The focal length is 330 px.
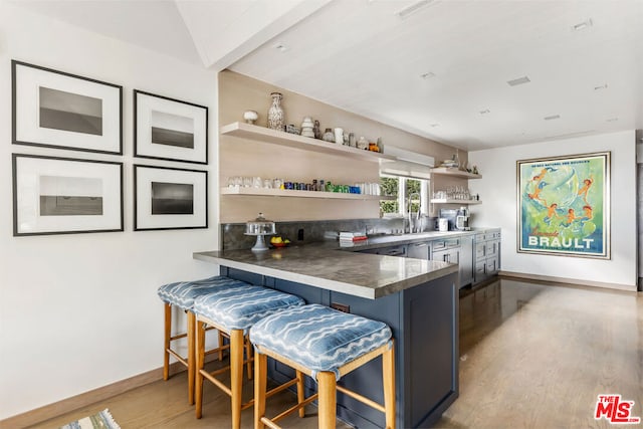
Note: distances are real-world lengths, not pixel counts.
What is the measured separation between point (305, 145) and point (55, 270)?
84.1 inches

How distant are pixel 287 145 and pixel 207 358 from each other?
1.98 m

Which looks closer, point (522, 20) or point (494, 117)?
point (522, 20)

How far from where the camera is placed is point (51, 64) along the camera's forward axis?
6.37 ft

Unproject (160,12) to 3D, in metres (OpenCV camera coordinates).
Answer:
(-1.10, -1.37, 2.22)

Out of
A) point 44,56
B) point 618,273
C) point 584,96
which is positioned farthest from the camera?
point 618,273

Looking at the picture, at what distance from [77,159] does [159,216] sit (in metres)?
0.60

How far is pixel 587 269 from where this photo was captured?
5.20 m

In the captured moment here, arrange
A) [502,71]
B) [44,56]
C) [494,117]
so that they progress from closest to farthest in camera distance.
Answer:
[44,56] < [502,71] < [494,117]

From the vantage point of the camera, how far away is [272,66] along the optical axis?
271 cm

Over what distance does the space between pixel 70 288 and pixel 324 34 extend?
2.31 metres

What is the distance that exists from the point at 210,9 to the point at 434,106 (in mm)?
2565

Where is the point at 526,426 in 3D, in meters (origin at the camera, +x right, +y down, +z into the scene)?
(1.15, 1.18, 1.82)

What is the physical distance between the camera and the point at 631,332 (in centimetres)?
319

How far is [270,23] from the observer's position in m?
1.92

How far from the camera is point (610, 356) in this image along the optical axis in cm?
266

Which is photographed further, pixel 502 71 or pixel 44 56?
pixel 502 71

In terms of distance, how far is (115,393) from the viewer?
2.17 m

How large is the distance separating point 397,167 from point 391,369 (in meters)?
3.43

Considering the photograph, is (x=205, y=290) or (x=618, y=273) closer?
(x=205, y=290)

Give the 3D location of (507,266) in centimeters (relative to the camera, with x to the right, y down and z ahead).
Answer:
(341, 95, 597)

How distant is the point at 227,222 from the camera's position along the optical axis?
274 centimetres

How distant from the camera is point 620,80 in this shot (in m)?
2.99
